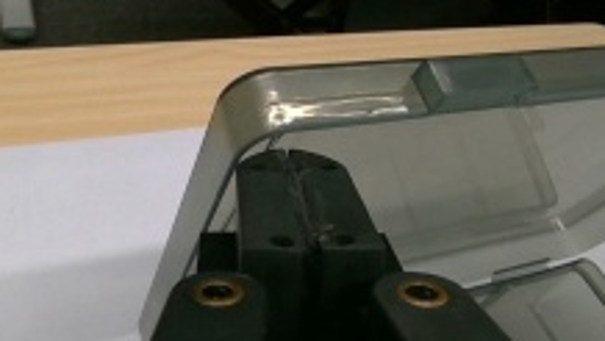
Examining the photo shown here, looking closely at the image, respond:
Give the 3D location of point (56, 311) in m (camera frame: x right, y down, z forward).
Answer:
(-0.099, 0.057, 0.230)

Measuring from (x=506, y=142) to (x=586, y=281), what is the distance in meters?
0.14

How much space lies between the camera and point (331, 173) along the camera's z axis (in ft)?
0.33

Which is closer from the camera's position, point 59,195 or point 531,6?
point 59,195

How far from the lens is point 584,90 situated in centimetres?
11.0

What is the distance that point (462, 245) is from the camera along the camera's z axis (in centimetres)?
22.6

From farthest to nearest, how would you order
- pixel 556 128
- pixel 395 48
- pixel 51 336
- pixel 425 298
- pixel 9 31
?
pixel 9 31 > pixel 395 48 > pixel 51 336 > pixel 556 128 > pixel 425 298

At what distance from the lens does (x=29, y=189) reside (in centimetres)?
26.5

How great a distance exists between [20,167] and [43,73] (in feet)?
0.31

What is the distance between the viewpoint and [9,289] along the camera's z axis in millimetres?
231

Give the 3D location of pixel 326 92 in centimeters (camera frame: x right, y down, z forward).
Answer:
(0.3, -1.2, 9.8)

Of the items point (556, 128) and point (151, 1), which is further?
point (151, 1)

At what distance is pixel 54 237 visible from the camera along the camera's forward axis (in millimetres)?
252

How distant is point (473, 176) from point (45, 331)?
0.17 metres

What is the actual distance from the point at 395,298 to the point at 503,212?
145mm

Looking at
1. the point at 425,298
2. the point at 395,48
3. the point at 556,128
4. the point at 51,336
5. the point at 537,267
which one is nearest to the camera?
the point at 425,298

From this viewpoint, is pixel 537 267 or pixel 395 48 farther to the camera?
pixel 395 48

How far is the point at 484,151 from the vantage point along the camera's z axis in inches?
5.92

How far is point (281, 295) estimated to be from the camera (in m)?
0.08

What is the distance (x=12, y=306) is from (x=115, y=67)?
0.18 m

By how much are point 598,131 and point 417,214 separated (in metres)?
0.05

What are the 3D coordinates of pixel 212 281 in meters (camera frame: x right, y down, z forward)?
(-0.012, 0.014, 0.075)

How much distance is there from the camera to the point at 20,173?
270mm
